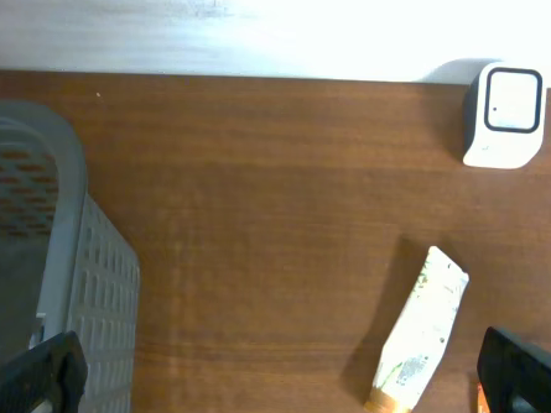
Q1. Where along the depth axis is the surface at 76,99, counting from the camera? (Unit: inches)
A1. 25.1 in.

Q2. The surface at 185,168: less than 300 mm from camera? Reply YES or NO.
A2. NO.

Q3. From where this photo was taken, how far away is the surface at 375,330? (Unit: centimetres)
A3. 51.0 cm.

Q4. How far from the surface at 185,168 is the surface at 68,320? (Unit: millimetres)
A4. 363 mm.

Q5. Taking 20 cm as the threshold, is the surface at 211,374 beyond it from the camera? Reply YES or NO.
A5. YES.

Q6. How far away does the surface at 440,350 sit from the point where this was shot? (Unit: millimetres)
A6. 465 mm.

